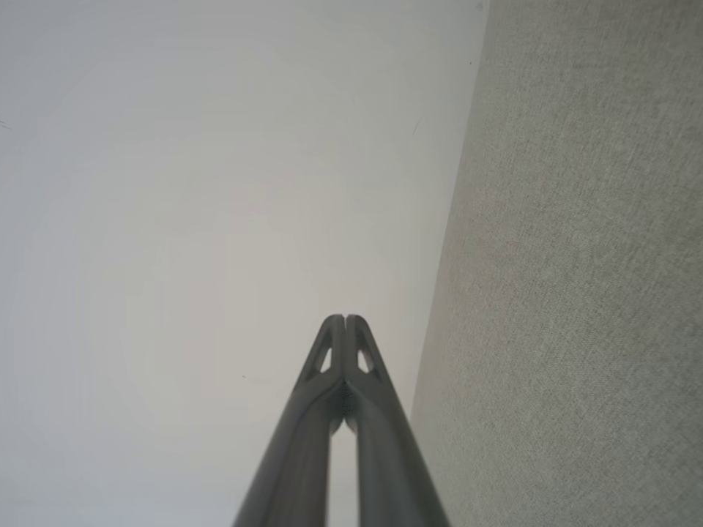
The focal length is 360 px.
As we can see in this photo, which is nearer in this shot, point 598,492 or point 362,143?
point 598,492

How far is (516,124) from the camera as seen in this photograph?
24.4 centimetres

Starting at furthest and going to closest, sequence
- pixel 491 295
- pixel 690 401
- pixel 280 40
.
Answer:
pixel 280 40
pixel 491 295
pixel 690 401

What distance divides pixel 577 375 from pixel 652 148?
4.30 inches

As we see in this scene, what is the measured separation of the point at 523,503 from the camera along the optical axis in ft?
0.760

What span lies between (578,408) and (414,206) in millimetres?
421

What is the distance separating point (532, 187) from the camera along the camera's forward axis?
0.730ft

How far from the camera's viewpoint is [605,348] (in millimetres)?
164

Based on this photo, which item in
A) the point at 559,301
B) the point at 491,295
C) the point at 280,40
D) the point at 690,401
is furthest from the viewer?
the point at 280,40

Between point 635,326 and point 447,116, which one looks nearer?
point 635,326

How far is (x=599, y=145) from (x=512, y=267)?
9.5 cm

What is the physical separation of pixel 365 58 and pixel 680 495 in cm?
50.6

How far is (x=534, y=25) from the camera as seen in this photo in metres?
0.226

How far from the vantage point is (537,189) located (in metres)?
0.218

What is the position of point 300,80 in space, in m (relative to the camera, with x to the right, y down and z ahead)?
(-0.067, -0.241, 0.474)

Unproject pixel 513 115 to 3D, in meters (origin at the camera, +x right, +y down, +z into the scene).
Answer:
(0.111, -0.102, 0.249)

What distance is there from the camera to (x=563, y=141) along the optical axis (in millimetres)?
194

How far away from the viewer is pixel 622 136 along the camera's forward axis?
0.509 feet

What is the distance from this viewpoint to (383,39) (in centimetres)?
46.8

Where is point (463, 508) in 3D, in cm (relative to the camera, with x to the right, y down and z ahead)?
(10.3, 22.6, 33.4)

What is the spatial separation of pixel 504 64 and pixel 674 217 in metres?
0.188

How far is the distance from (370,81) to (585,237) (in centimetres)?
39.7

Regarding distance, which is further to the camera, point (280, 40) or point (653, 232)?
point (280, 40)
